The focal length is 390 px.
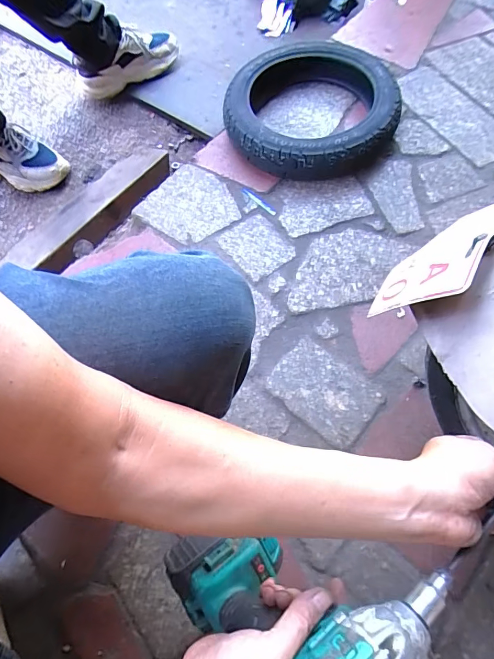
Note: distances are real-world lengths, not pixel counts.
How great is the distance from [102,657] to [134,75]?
1176 mm

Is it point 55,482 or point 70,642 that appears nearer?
point 55,482

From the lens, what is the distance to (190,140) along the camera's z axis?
936mm

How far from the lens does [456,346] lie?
38.8 cm

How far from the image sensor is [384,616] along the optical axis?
27.3 centimetres

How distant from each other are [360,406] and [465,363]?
23.8cm

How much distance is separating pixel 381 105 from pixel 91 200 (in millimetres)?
625

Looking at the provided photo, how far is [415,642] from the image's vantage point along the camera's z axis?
0.852 feet

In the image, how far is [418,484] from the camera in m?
0.282

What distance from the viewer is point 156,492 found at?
0.861 ft

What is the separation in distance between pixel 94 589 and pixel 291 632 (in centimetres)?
37.2

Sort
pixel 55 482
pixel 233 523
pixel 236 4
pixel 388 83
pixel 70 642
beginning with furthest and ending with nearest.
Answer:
pixel 236 4 → pixel 388 83 → pixel 70 642 → pixel 233 523 → pixel 55 482

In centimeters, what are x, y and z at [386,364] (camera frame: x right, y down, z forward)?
(22.3, 5.6, 62.5)

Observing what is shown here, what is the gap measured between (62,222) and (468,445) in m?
0.874

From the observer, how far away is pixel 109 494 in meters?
0.259

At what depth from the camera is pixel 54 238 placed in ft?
2.803

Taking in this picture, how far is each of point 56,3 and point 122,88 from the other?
0.215 m

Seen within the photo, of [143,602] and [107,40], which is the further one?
[107,40]

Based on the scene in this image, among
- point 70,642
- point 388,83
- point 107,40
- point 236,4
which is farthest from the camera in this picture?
point 236,4

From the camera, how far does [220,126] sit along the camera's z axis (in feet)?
2.965

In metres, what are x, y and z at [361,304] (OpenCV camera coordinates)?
(0.193, -0.042, 0.663)

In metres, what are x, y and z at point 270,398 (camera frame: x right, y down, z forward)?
(0.037, 0.110, 0.621)

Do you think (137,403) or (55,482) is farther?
(137,403)
